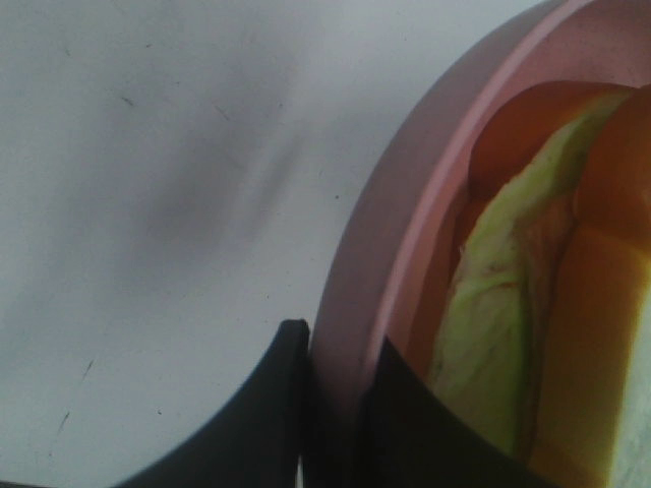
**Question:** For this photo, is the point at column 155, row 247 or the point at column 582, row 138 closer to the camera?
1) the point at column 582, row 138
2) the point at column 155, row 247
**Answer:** 1

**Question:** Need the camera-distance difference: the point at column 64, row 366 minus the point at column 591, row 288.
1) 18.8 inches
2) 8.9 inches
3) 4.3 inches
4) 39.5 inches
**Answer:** 3

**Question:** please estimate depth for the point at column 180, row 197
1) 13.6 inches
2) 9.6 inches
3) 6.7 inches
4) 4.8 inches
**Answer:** 2

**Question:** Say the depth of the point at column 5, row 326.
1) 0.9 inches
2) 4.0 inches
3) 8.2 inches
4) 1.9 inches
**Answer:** 3

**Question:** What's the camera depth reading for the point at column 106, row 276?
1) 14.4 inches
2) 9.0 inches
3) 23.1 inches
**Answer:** 2

